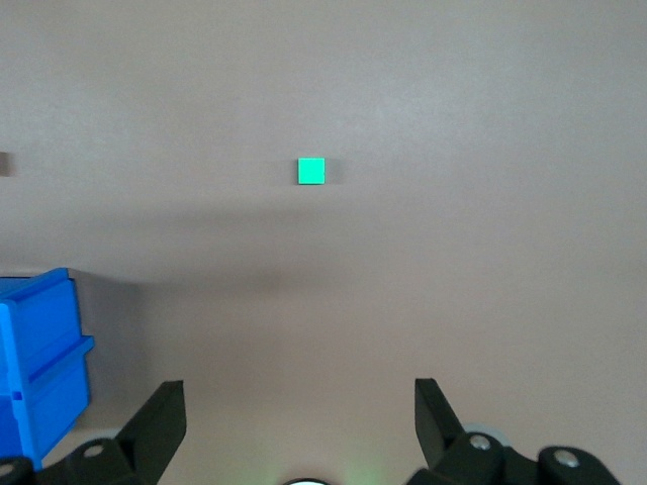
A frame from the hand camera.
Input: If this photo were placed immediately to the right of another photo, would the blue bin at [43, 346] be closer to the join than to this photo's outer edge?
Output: yes
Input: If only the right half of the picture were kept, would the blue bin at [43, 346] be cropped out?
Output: yes
